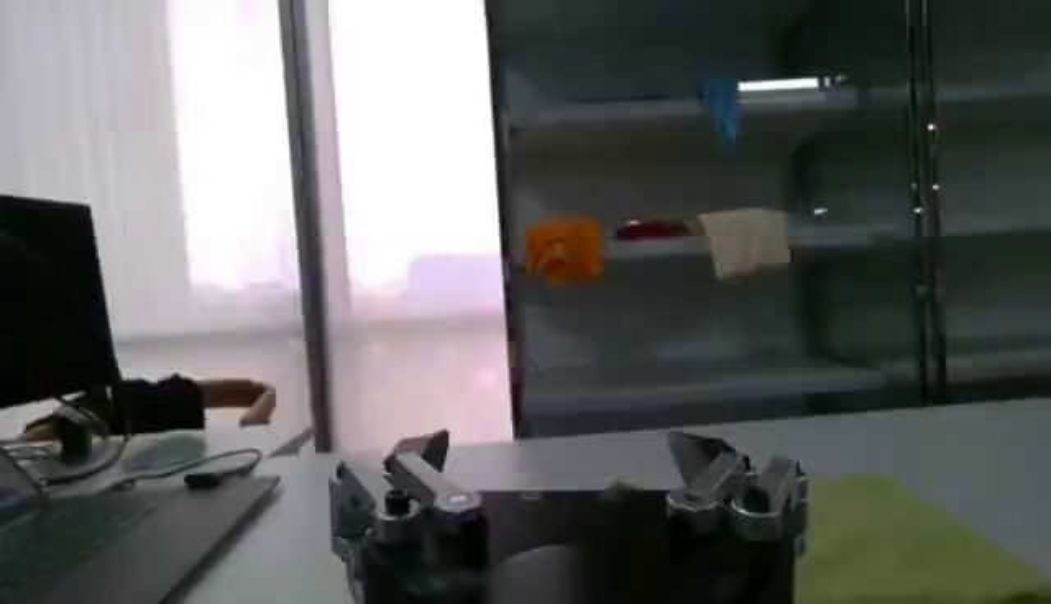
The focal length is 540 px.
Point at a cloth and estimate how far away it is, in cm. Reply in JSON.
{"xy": [746, 232], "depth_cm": 130.5}
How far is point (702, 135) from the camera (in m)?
1.50
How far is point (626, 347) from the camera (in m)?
1.68
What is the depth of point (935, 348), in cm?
122.3
